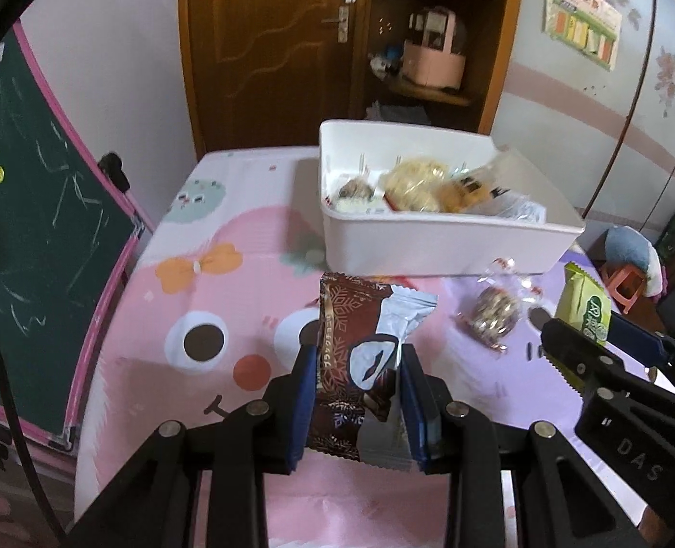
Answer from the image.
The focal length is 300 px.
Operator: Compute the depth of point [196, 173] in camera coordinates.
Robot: 0.465 meters or so.
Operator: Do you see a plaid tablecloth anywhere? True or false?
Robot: False
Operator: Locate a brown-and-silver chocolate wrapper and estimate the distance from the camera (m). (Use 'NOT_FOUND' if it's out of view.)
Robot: [362, 352], 0.109 meters
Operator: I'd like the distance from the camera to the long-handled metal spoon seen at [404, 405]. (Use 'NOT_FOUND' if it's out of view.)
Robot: NOT_FOUND
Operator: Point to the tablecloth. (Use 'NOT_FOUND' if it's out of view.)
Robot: [200, 290]
